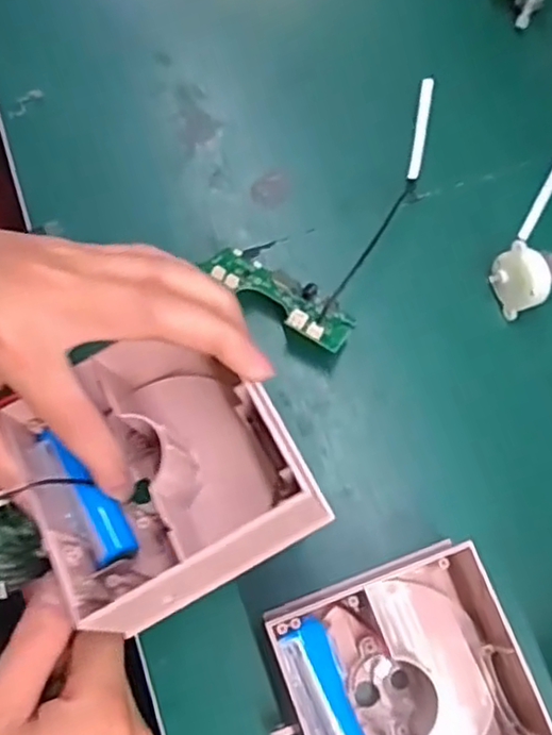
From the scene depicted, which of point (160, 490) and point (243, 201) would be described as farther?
point (243, 201)

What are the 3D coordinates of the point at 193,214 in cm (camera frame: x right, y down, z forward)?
(-4.9, -9.0, 42.5)

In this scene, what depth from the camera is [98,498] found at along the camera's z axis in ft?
0.997

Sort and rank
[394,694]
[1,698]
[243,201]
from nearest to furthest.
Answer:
[1,698]
[394,694]
[243,201]

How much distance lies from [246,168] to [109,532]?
234 mm

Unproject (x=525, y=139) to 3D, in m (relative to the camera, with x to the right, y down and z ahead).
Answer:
(0.149, -0.136, 0.433)

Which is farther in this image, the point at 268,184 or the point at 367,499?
the point at 268,184

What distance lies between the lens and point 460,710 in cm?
34.3

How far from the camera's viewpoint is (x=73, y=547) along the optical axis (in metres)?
0.293

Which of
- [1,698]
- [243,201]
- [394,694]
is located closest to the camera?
[1,698]

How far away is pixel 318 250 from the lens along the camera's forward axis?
41.8cm

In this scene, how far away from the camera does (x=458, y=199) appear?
424mm

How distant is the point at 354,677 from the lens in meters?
0.347

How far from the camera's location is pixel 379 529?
0.381m

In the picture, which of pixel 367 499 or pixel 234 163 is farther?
pixel 234 163

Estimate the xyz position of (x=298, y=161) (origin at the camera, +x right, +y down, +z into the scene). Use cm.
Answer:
(1.3, -12.3, 43.2)

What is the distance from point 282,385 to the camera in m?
0.398

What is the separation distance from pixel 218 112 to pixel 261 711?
33.8 centimetres

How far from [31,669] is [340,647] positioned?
0.470 ft

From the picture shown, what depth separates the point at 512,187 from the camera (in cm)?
42.6

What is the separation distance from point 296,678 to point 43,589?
0.121 metres

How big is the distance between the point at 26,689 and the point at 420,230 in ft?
0.999

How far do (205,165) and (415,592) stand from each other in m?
0.264
